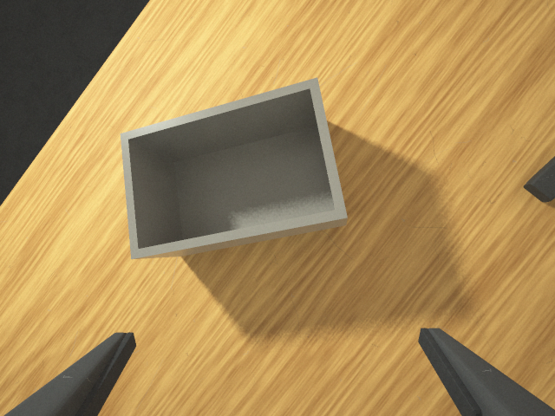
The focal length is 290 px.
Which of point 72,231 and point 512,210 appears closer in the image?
point 512,210

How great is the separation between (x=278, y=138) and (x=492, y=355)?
7.62 inches

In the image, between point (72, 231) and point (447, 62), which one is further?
point (72, 231)

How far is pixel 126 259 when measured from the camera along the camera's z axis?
9.31 inches

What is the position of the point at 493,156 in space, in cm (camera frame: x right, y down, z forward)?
(13.9, -3.3, 18.9)

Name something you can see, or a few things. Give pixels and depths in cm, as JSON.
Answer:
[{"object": "bin", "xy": [232, 175], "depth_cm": 22.3}]

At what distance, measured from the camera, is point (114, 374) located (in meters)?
0.078

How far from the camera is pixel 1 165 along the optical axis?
120.1cm

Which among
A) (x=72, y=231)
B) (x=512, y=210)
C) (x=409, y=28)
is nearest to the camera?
(x=512, y=210)

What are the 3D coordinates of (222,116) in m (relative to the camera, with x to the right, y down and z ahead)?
(-0.033, -0.055, 0.177)

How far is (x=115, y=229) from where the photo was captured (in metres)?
0.242

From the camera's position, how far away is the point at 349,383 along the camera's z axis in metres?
0.190

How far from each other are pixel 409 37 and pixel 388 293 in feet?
0.590

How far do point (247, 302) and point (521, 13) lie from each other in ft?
0.887

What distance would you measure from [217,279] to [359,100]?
6.57 inches

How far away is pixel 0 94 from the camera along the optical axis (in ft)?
4.115

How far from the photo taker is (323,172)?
0.683ft

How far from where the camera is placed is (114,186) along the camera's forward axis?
0.813 ft
